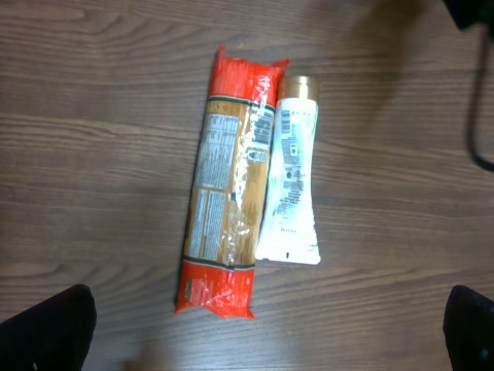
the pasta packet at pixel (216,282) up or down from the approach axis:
down
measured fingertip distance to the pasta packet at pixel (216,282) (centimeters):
27.8
